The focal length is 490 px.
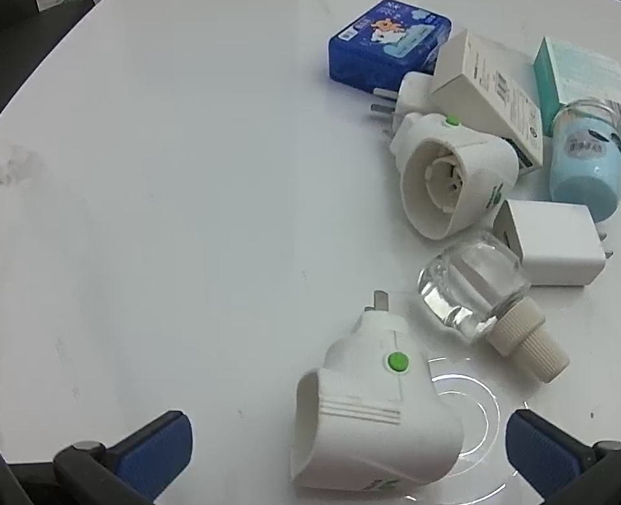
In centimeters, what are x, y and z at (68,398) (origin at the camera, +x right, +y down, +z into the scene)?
(-11.4, 6.4, 20.0)

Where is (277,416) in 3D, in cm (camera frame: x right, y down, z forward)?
(-1.4, 6.9, 19.7)

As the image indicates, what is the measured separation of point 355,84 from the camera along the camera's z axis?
32.1 cm

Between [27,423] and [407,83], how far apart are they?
0.28 metres

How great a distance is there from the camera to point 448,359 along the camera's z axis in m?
0.21

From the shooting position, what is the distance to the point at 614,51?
0.39 meters

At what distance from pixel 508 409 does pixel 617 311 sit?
3.61 inches

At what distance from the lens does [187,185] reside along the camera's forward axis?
0.27m

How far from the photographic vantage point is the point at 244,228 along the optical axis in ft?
0.83

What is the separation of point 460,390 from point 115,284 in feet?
0.57

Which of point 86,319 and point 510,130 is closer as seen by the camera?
point 86,319

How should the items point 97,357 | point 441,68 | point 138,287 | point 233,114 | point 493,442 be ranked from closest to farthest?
point 493,442 < point 97,357 < point 138,287 < point 441,68 < point 233,114

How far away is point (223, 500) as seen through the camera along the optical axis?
17.7 centimetres

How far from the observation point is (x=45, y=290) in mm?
234

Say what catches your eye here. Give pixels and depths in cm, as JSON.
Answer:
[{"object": "plug-in heater", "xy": [375, 423], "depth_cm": 14.6}]

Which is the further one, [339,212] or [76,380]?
[339,212]

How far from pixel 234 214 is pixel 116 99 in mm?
150

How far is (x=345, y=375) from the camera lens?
157 mm
